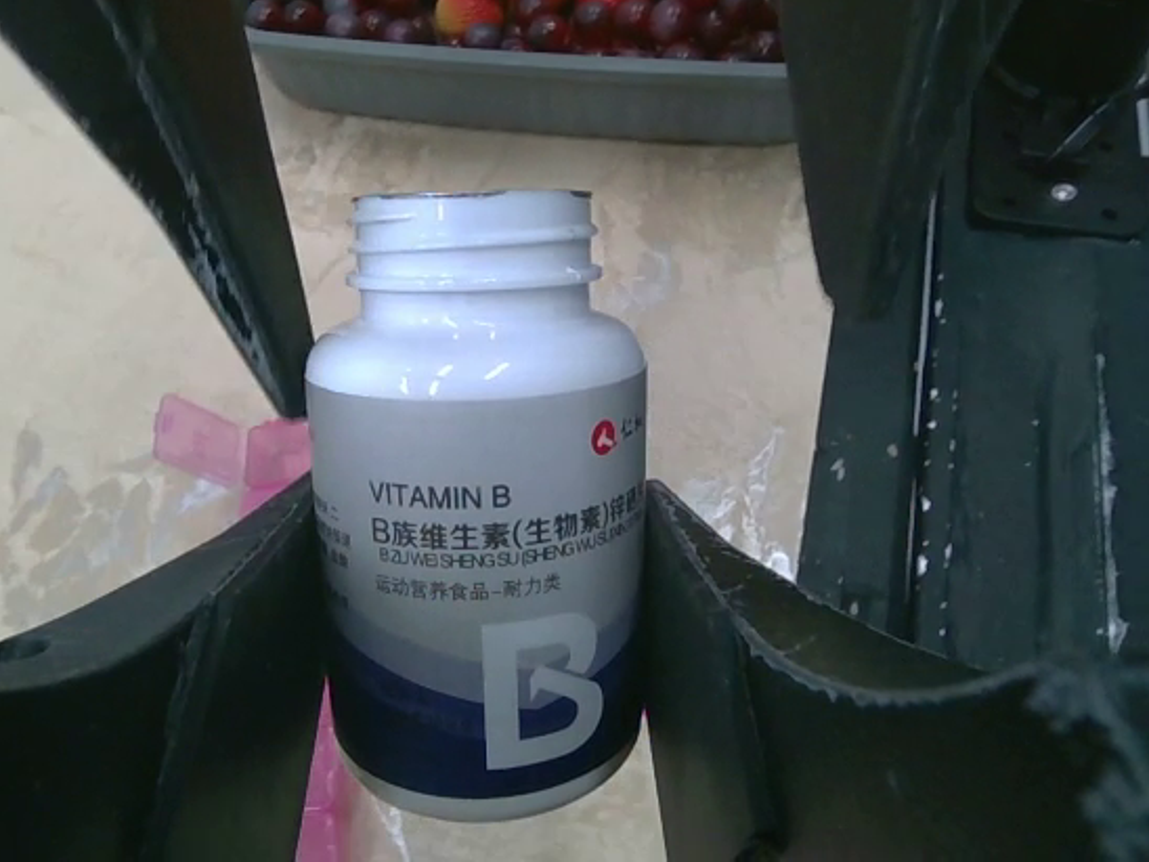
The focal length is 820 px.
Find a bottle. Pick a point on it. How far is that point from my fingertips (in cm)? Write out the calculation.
Where the fingertips would meet: pixel (488, 500), depth ≈ 14.8 cm
Bottle: pixel (481, 401), depth ≈ 10.2 cm
Forward = object depth - fingertip depth = 10.2 - 14.8 = -4.6 cm
Right of the fingertips ≈ 0.2 cm
Down from the fingertips ≈ -2.0 cm
Straight-line distance = √(forward² + right² + down²) = √((-4.6)² + 0.2² + (-2.0)²) = 5.0 cm
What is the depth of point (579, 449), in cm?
10.8
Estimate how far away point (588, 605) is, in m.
0.112
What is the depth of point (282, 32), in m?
0.413
